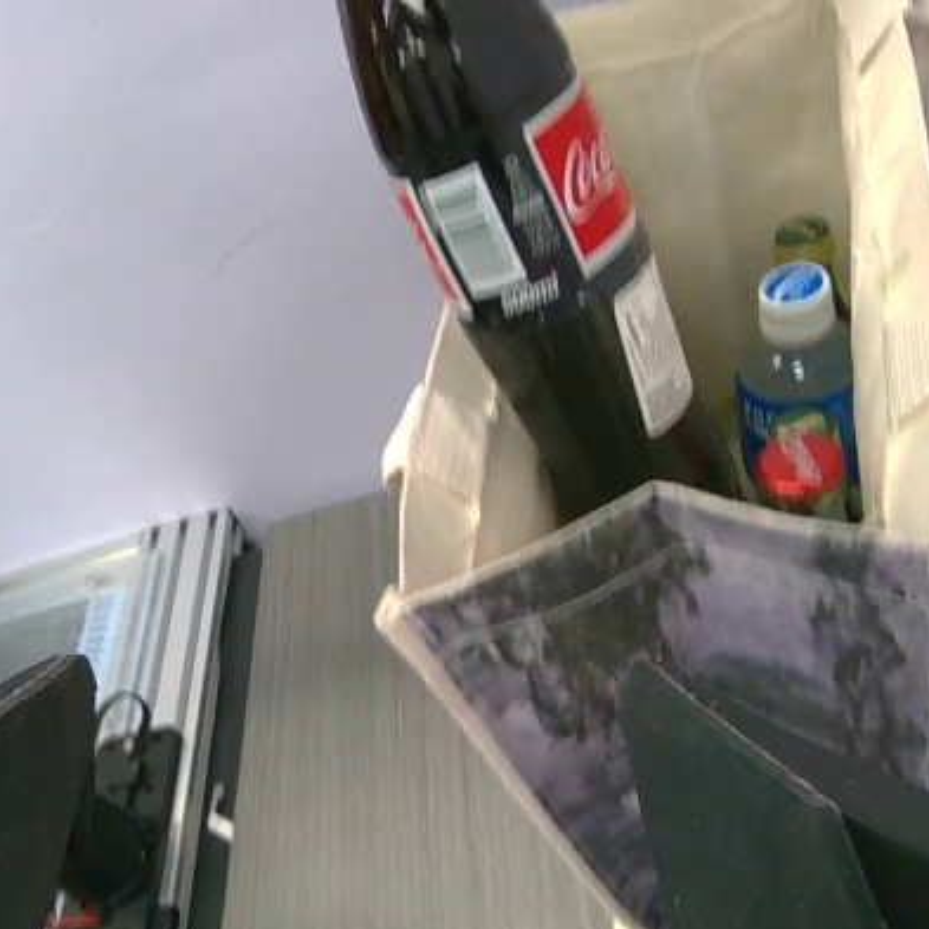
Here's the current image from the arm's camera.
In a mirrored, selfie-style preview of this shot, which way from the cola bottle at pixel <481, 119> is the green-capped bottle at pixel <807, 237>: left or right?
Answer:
left
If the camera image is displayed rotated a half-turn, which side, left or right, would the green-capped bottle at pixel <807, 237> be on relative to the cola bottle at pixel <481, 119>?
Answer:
left
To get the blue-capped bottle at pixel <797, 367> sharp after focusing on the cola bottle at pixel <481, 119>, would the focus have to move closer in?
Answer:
no
